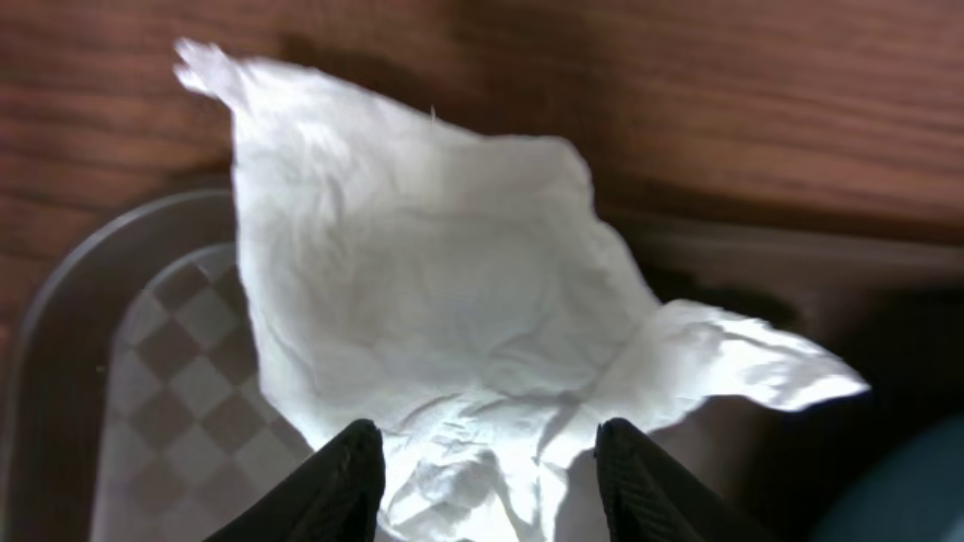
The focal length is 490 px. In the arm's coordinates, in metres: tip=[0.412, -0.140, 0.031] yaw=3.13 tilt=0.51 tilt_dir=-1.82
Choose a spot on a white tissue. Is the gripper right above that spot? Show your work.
White tissue: at (460, 318)
Spot straight below the gripper: (470, 416)
Gap right in the picture ~ -0.003 m
Gap up in the picture ~ 0.024 m
Picture right, in the arm's axes = (cos(yaw), sin(yaw)) = (cos(3.13), sin(3.13)) = (-1.000, 0.012)
Picture up, in the arm's axes = (-sin(yaw), cos(yaw)) = (-0.012, -1.000)
Move = gap right * picture right + gap up * picture up = -0.003 * (-1.000, 0.012) + 0.024 * (-0.012, -1.000) = (0.003, -0.024) m
New position = tip + move = (0.412, -0.140) + (0.003, -0.024) = (0.415, -0.164) m
Length of the move = sqrt(0.003**2 + (-0.024)**2) = 0.024 m
Lined up (within 0.02 m)? 0.024 >= 0.02, so no
